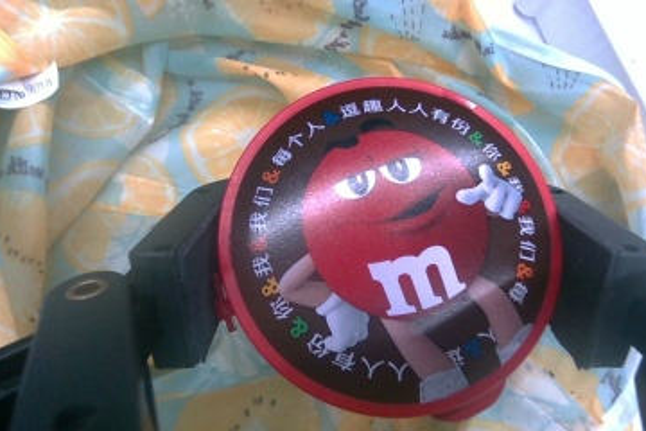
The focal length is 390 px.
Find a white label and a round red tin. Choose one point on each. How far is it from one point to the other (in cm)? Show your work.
White label: at (20, 85), depth ≈ 11.1 cm
Round red tin: at (390, 243), depth ≈ 7.8 cm
Difference in the image plane ≈ 11.2 cm
Depth difference = 11.1 - 7.8 = 3.3 cm
Straight-line distance = sqrt(difference in the image plane^2 + depth difference^2) = sqrt(11.2^2 + 3.3^2) = 11.7 cm
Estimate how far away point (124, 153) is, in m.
0.140
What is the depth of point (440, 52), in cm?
16.5
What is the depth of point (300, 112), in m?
0.085
